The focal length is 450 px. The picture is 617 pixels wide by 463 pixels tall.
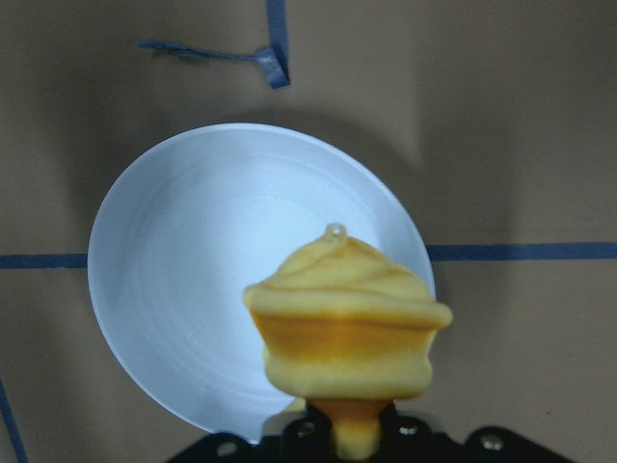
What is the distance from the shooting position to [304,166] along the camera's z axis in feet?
0.780

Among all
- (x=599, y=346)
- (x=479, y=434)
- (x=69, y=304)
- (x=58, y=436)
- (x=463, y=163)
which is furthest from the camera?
(x=58, y=436)

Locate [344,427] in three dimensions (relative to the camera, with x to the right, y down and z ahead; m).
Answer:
(0.009, 0.049, 0.113)

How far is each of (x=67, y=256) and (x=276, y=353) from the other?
0.227 metres

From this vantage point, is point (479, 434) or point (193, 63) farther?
point (193, 63)

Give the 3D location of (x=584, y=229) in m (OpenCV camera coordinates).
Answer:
(0.145, -0.002, 0.236)

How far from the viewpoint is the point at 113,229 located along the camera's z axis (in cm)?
25.2

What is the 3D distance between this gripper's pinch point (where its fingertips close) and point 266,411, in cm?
14.0

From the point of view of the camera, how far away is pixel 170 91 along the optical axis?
244 millimetres

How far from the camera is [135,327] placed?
27.1cm

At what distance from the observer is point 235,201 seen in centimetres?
25.4

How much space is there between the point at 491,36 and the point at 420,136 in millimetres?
56

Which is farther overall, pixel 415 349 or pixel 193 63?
pixel 193 63

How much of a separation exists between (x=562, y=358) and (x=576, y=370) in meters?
0.012

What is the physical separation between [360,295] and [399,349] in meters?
0.018

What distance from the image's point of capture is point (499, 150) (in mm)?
229

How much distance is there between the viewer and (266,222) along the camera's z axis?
0.843 feet

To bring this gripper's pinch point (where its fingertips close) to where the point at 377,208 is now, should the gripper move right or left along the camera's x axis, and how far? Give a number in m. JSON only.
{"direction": "right", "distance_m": 0.024}

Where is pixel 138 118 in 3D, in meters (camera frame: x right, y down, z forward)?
(-0.096, -0.064, 0.251)

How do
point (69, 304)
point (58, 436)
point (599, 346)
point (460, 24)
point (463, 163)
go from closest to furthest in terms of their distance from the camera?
point (460, 24) → point (463, 163) → point (599, 346) → point (69, 304) → point (58, 436)

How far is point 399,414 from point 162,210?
0.604 feet

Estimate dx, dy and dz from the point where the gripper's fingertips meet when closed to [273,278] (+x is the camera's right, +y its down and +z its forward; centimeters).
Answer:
(-2.2, -4.6, -4.0)

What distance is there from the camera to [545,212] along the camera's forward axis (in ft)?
0.773

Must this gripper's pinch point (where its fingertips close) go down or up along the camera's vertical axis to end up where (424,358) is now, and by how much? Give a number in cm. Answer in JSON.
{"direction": "up", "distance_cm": 2.4}

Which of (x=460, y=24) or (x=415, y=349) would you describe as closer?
(x=415, y=349)

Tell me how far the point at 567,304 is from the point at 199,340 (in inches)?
8.65

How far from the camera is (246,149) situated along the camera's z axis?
0.236 meters
